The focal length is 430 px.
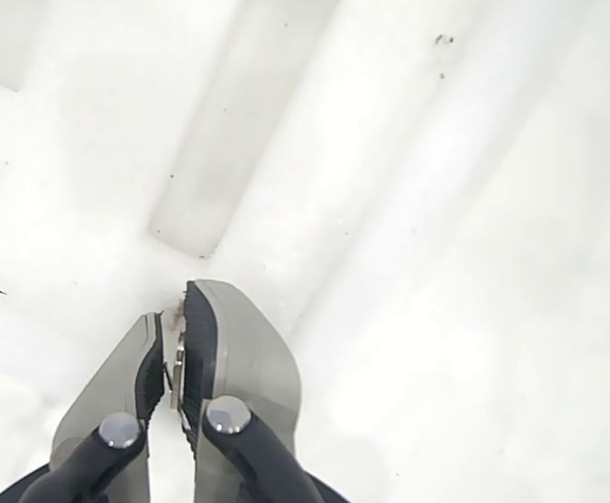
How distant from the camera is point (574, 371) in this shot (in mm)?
198

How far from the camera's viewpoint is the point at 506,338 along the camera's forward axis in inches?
7.49

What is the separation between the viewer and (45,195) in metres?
0.14

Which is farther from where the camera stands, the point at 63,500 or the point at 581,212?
the point at 581,212

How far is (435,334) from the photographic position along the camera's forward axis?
18.5cm

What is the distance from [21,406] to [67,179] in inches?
4.10

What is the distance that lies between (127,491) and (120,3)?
0.14m

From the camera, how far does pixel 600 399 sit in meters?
0.20

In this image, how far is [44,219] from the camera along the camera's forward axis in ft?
0.45

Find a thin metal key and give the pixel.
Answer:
[170, 370]

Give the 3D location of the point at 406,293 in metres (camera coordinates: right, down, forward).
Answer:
(0.038, 0.016, 0.177)

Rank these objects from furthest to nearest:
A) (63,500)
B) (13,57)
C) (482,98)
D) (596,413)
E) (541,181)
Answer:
(596,413) → (541,181) → (482,98) → (13,57) → (63,500)

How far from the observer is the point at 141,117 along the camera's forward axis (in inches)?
5.45

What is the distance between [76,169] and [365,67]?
3.92 inches

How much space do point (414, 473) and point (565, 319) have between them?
0.09 metres

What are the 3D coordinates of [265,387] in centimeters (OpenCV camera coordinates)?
(-0.9, 3.0, 9.3)

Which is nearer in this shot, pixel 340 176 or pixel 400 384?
pixel 340 176

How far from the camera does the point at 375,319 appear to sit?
0.579 feet
